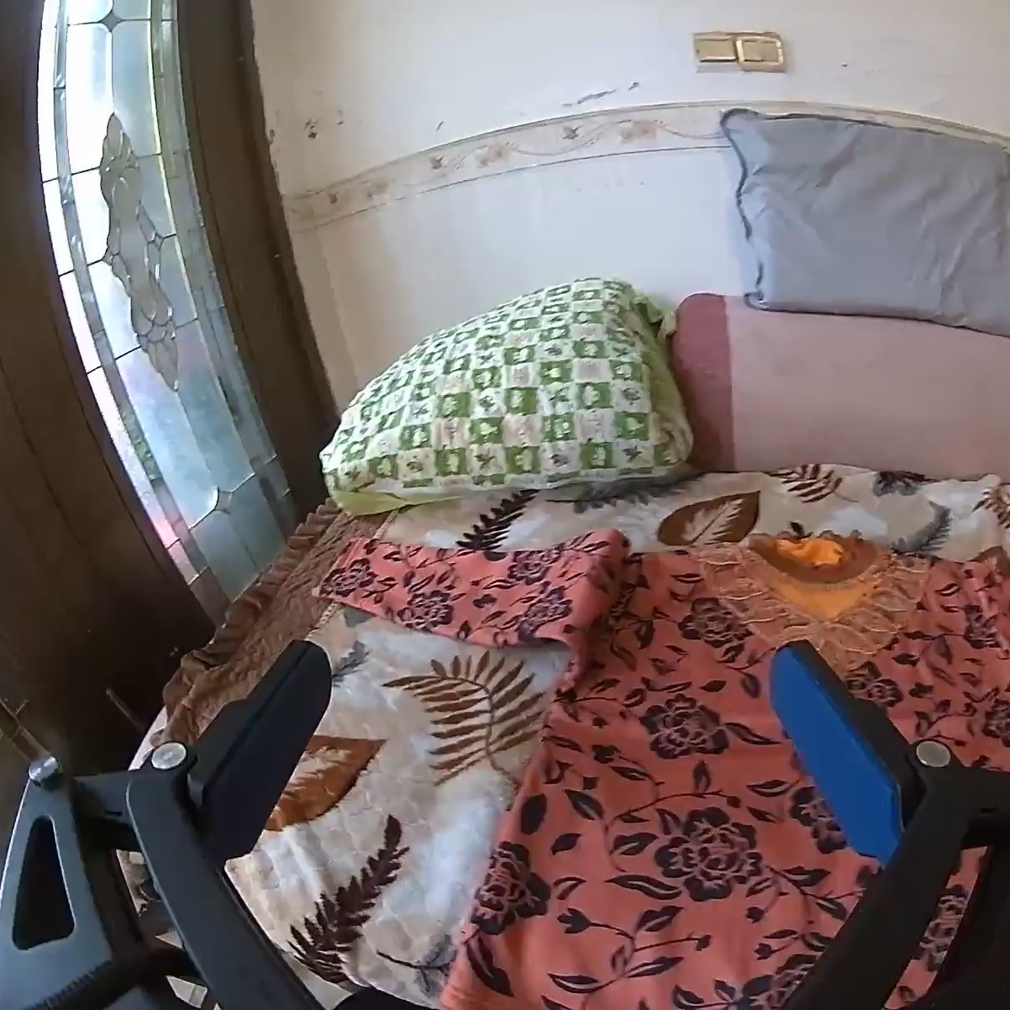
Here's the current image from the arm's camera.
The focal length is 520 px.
Question: If I'm looking through this camera, how far away is the grey pillow at column 865, row 218, in centimetres?
Answer: Depth: 64.0 centimeters.

Question: Nearer to camera: the green checked pillow at column 552, row 389, or the leaf-patterned blanket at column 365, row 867?
Answer: Pretty sure it's the leaf-patterned blanket.

Question: Check the length of the green checked pillow at column 552, row 389. (Unit: centimetres)
Answer: It's 50.0 centimeters long.

